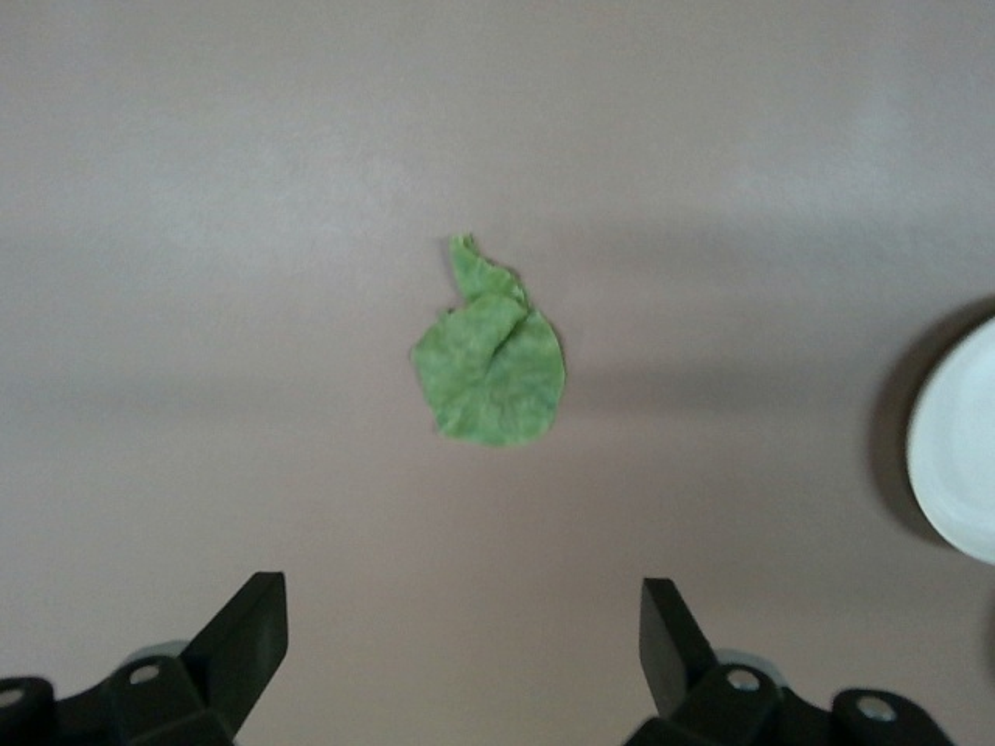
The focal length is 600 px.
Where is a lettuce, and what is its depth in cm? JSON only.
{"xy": [490, 353], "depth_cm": 41.1}
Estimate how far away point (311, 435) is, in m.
0.440
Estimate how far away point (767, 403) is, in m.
0.431
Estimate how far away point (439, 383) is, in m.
0.424
